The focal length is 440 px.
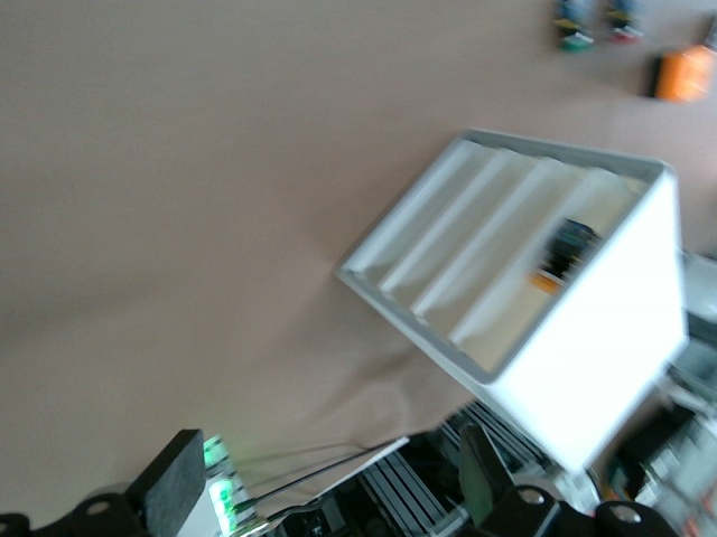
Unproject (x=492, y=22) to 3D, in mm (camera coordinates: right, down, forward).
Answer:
(173, -333, 572)

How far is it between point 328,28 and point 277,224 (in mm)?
227

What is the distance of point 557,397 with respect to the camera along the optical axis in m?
0.459

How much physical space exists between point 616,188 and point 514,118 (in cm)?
25.4

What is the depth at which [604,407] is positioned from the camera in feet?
1.771

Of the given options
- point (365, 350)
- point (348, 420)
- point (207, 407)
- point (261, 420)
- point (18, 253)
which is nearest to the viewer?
point (18, 253)

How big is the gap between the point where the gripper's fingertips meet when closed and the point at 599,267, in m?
0.340

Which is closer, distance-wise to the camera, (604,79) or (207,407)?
(207,407)

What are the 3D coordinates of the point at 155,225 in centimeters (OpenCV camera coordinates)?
(-22.0, -5.1, 46.0)

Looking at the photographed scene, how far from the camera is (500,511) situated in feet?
0.328

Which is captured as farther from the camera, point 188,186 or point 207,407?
point 207,407

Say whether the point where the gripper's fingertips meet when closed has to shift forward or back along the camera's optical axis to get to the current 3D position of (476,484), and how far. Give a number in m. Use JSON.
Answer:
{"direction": "back", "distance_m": 0.038}

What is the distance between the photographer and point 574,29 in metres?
0.619

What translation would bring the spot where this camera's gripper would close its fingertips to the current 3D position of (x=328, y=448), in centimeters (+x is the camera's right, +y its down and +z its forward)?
(-4.8, 24.4, 59.3)

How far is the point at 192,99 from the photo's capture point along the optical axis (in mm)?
430

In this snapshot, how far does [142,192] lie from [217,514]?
48.2cm

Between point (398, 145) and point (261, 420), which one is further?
point (261, 420)

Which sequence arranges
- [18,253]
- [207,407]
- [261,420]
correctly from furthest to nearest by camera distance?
[261,420] > [207,407] > [18,253]

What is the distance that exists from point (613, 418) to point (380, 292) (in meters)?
0.355

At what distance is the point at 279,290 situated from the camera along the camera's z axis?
22.61 inches

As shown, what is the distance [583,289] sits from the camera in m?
0.402

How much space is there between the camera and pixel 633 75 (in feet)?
2.527

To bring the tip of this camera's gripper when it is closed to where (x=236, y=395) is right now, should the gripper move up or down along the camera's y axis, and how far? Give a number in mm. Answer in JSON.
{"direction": "down", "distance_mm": 109}

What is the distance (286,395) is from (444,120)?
461 millimetres

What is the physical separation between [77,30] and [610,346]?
60.1cm

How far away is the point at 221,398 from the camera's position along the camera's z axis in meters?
0.596

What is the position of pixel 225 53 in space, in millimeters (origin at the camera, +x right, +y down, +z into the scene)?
(-135, -219, 428)
